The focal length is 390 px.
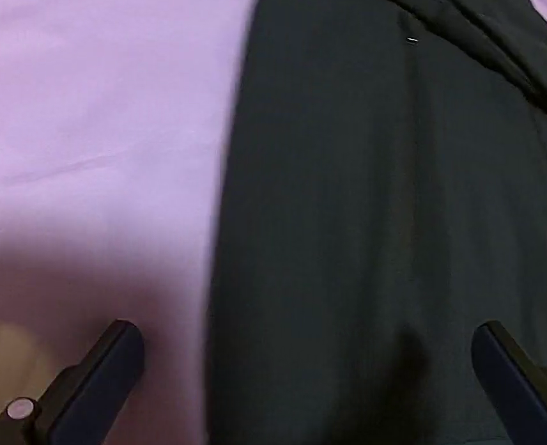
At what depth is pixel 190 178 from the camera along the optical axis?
136 mm

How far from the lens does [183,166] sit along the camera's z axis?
0.136 metres

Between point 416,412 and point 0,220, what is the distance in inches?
6.26

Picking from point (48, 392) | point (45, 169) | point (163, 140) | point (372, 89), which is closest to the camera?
point (48, 392)

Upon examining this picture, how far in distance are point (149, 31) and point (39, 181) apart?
83 mm

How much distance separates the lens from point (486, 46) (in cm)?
26.4

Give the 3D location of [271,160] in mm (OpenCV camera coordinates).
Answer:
(-1, -22, 141)

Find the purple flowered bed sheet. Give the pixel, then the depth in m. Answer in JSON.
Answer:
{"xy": [25, 52], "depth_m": 0.123}

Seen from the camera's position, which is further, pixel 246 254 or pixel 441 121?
pixel 441 121

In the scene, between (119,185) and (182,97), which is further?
(182,97)

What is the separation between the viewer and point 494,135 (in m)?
0.228

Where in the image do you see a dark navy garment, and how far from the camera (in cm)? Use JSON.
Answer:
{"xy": [408, 206], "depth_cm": 16.4}

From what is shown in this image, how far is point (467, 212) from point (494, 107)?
12.0 centimetres

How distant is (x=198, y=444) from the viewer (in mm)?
103

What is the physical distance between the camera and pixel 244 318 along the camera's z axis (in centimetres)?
12.0

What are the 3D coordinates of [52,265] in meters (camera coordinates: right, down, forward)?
(-0.067, 0.013, 0.105)

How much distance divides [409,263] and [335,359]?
0.053 metres

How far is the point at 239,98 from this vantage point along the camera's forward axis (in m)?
0.149

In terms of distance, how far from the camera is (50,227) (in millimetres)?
109
